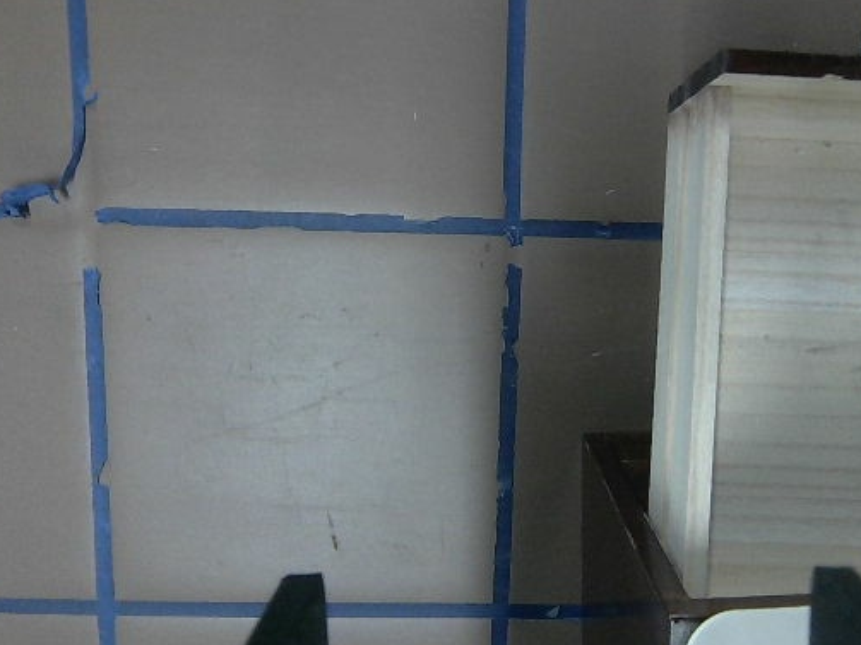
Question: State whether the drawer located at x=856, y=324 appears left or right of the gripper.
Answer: Right.

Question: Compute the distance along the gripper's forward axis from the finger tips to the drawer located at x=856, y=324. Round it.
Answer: 20 centimetres.

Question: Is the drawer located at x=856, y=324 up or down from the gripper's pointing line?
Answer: Up.

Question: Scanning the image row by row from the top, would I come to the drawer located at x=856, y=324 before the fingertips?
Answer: Yes.

